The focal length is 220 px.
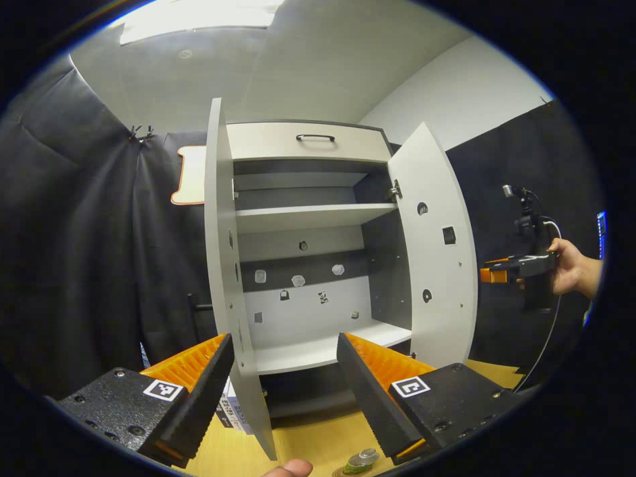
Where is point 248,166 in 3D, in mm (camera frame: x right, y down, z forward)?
(-184, -227, 535)

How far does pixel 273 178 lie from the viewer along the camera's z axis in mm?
669

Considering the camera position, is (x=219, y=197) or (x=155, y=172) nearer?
(x=219, y=197)

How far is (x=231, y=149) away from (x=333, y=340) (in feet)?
2.346

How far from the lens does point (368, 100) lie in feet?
6.532

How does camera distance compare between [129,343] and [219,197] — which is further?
[129,343]

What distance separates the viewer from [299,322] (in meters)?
0.717

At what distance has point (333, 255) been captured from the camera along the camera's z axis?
2.643 feet

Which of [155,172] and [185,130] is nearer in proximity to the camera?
[155,172]

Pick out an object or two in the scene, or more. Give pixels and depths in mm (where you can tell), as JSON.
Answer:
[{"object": "coaster", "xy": [343, 473]}, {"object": "cabinet", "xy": [318, 217], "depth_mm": 637}]

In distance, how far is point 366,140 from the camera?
0.634 m

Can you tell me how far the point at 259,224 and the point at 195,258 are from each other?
1.089ft

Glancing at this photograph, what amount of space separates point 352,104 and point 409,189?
7.285 ft

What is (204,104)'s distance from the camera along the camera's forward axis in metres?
1.597

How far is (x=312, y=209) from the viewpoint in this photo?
0.552m

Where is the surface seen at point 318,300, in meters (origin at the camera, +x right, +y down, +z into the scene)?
(0.006, 0.254, 0.755)

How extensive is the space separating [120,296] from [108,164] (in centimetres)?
54.9

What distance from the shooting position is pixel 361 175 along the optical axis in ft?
2.467
